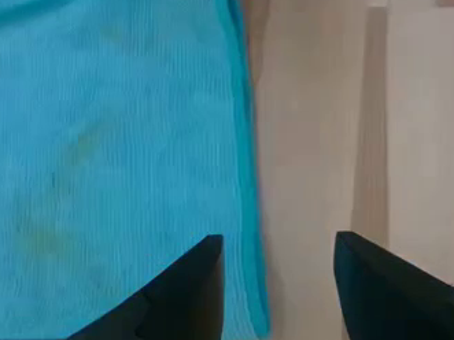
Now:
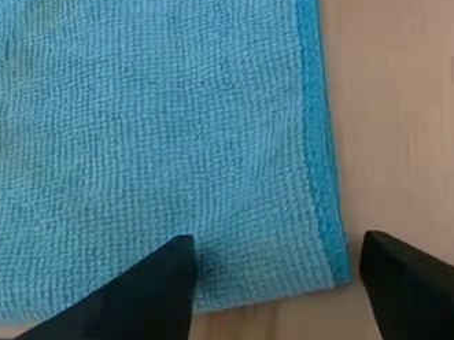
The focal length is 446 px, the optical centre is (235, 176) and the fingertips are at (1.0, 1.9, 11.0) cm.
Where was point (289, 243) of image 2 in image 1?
[230, 312]
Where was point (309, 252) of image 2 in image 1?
[243, 320]
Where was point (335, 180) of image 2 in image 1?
[258, 273]
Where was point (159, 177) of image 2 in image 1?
[152, 270]
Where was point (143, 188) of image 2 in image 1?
[141, 277]
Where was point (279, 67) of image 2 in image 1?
[227, 199]
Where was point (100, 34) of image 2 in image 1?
[114, 171]
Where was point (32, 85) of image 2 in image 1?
[70, 205]
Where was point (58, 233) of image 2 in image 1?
[86, 307]
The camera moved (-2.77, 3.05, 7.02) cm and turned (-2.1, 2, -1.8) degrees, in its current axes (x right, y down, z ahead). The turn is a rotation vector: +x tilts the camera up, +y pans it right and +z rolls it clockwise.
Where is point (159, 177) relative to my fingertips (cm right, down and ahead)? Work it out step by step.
In image 1: (152, 270)
Lens distortion: small
Corrected for the turn = (152, 270) rotated by (2.1, -2, 1.8) degrees = (134, 251)
Disparity in y = 251 - 177 = 74 px
Pixels from centre = 251 - 176 = 75 px
Depth = (focal length * move down - pixels from centre * move ahead) / disparity = (446 * 3.05 - 75 * 7.02) / 74 = (1360.3 - 526.5) / 74 = 833.8 / 74 = 11.3 cm
Right of the camera = (x - centre x) * depth / focal length = (159 - 235) * 11.3 / 446 = -1.9 cm
Down from the camera = (y - centre y) * depth / focal length = (177 - 176) * 11.3 / 446 = 0.0 cm
Offset = (right, down, depth) - fingertips = (-1.9, 0.0, 11.3) - (1.0, 1.9, 11.0) = (-2.9, -1.9, 0.3) cm
If I closed now, would that point be between the fingertips? maybe
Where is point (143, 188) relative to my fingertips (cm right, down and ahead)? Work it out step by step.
In image 1: (141, 277)
Lens distortion: small
Corrected for the turn = (141, 277) rotated by (2.1, -2, 1.8) degrees = (122, 257)
Disparity in y = 257 - 188 = 69 px
Pixels from centre = 257 - 176 = 81 px
Depth = (focal length * move down - pixels from centre * move ahead) / disparity = (446 * 3.05 - 81 * 7.02) / 69 = (1360.3 - 568.62) / 69 = 791.68 / 69 = 11.5 cm
Right of the camera = (x - centre x) * depth / focal length = (143 - 235) * 11.5 / 446 = -2.4 cm
Down from the camera = (y - centre y) * depth / focal length = (188 - 176) * 11.5 / 446 = 0.3 cm
Offset = (right, down, depth) - fingertips = (-2.4, 0.3, 11.5) - (1.0, 1.9, 11.0) = (-3.4, -1.6, 0.5) cm
If I closed now, would that point be between the fingertips? maybe
